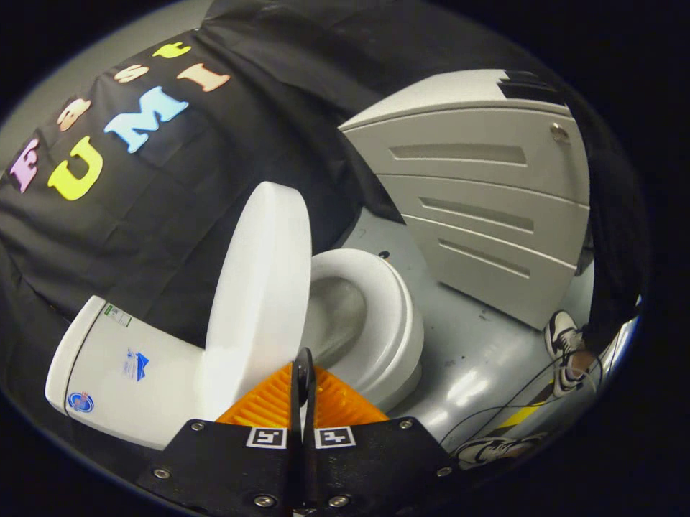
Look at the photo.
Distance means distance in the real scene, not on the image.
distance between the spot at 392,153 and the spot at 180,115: 40.6 inches
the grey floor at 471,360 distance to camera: 21.0 inches
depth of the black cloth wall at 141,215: 27.1 inches
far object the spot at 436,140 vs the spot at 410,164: the spot at 410,164
